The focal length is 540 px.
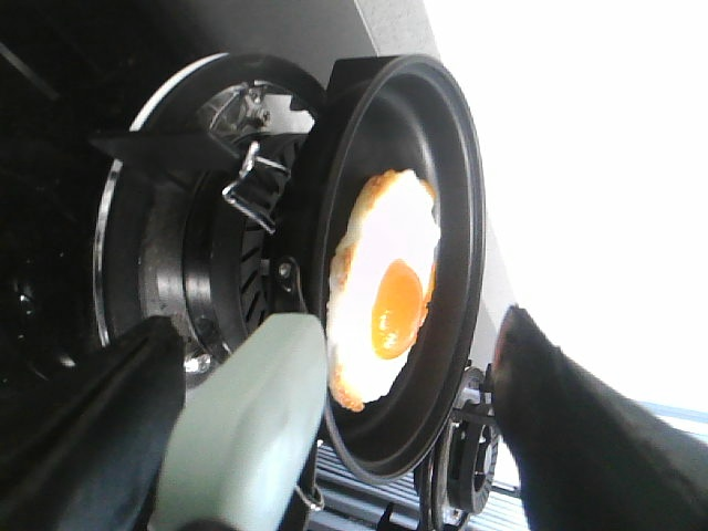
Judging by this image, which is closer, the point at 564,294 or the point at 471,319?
the point at 471,319

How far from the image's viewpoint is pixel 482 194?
287 mm

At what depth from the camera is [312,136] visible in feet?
0.57

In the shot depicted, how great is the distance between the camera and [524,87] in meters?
0.47

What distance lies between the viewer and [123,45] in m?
0.19

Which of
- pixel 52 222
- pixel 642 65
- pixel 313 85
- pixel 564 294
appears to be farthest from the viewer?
pixel 564 294

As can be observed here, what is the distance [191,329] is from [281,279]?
70 mm

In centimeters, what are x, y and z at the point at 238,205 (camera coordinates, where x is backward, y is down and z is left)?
(-17.1, -1.1, 3.7)

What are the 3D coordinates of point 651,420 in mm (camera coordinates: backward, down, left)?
(-74, 24, -40)

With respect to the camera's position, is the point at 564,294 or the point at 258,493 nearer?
the point at 258,493

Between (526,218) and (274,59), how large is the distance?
1.546ft

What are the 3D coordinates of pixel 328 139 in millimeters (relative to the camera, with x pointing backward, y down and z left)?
(-165, -31, 8)

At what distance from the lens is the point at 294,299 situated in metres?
0.16

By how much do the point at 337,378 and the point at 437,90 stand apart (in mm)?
131

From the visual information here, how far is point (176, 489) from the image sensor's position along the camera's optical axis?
8.2 cm

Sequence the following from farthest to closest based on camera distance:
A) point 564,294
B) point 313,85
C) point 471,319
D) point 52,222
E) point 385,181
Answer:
point 564,294
point 471,319
point 313,85
point 385,181
point 52,222

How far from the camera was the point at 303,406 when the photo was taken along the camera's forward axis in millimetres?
110

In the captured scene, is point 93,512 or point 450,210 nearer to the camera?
point 93,512

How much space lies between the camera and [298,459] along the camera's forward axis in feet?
0.35

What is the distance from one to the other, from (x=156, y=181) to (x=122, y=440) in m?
0.12

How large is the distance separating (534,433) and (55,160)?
16.0 centimetres

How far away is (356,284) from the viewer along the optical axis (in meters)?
0.20

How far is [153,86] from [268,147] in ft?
0.15
